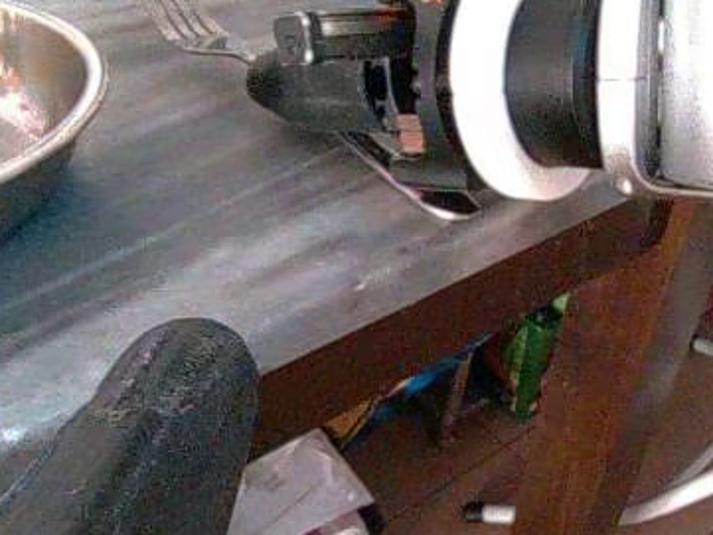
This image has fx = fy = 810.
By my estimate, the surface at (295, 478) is 28.4 in from the camera.
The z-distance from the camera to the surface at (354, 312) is 8.4 in.
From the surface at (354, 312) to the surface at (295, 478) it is 21.3 in.
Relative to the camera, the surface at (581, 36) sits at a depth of 6.9 in.
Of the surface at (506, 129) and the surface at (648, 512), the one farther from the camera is the surface at (648, 512).
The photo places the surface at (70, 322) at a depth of 7.6 in.
